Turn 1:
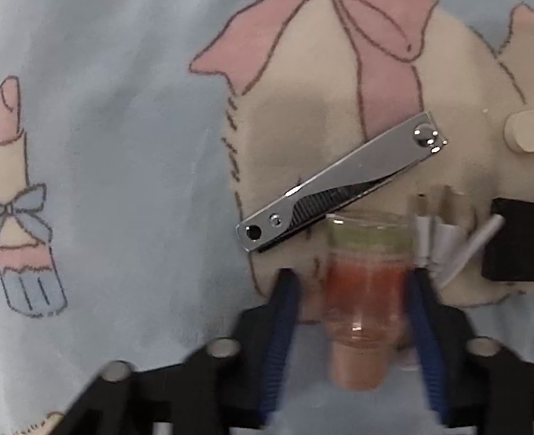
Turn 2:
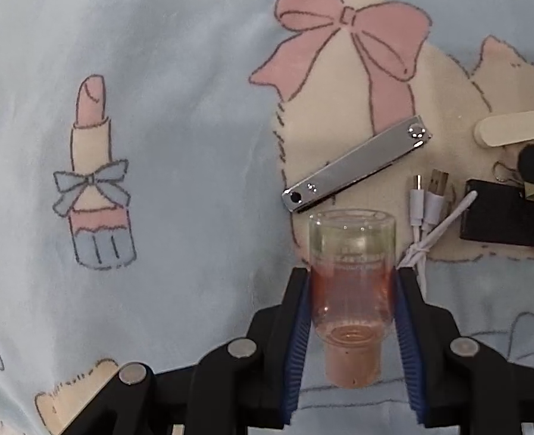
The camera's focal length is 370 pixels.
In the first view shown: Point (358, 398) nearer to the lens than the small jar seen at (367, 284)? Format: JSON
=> {"value": false}
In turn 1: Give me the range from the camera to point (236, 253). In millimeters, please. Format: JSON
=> {"value_mm": 128}
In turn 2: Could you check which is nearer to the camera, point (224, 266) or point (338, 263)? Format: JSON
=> {"value": "point (338, 263)"}
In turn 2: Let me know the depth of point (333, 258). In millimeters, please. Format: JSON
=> {"value_mm": 115}
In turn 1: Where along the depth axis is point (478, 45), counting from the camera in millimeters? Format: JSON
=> {"value_mm": 116}
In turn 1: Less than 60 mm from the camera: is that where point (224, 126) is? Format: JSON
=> {"value": false}
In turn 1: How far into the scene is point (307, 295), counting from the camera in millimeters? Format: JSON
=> {"value_mm": 129}
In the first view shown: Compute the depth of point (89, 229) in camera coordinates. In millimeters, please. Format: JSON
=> {"value_mm": 129}
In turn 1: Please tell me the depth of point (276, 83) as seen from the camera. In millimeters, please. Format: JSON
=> {"value_mm": 123}
